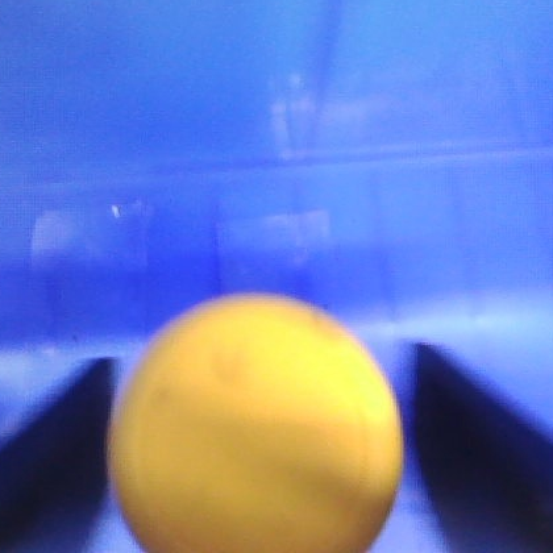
Q1. Is the gap between the fingertips and the yellow button at (257, 429) smaller than 1 cm? True or false?
A1. False.

